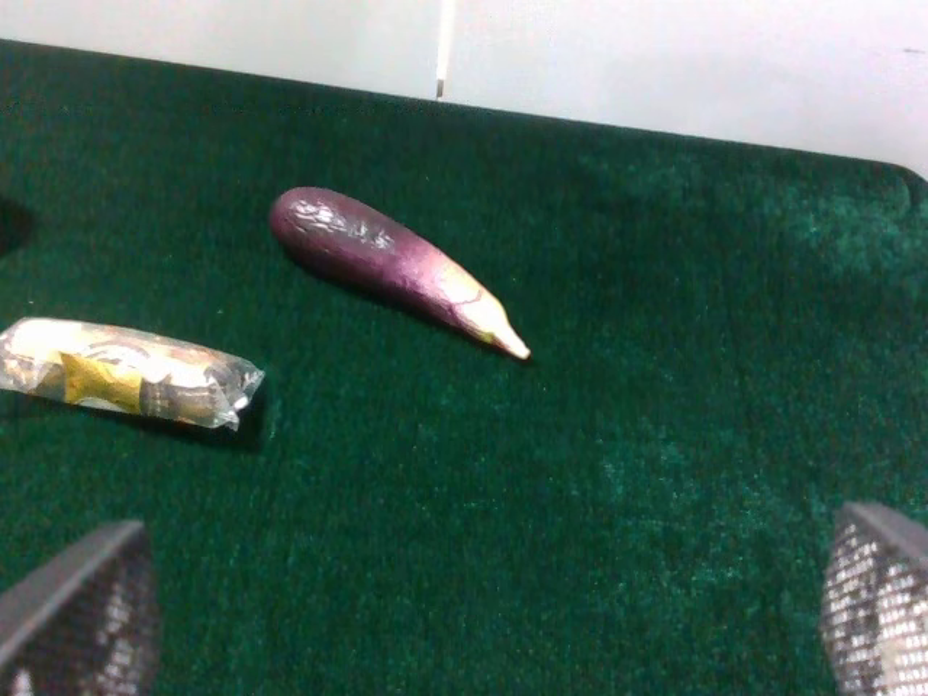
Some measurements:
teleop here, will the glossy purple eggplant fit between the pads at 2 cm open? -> no
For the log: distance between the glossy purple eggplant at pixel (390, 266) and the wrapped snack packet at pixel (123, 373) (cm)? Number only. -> 15.1
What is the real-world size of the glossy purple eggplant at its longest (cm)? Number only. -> 14.5
